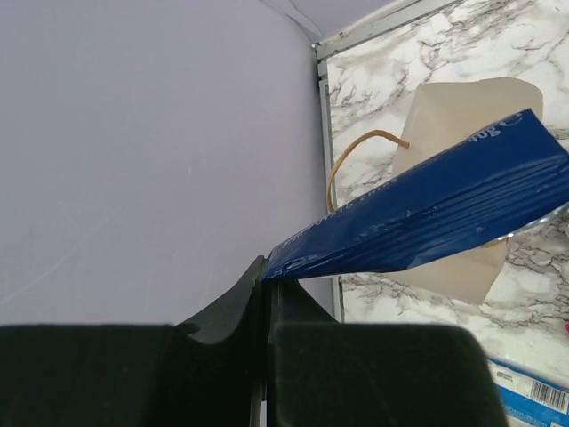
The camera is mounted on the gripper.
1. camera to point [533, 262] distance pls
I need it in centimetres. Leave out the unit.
38.8
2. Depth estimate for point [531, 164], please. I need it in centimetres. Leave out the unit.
8.6
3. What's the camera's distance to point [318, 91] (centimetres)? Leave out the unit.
59.7
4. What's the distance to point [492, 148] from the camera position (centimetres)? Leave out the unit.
9.3
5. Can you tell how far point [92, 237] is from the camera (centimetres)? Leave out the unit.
29.0
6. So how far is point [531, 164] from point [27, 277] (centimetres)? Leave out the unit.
31.0
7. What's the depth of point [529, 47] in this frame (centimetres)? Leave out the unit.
39.3
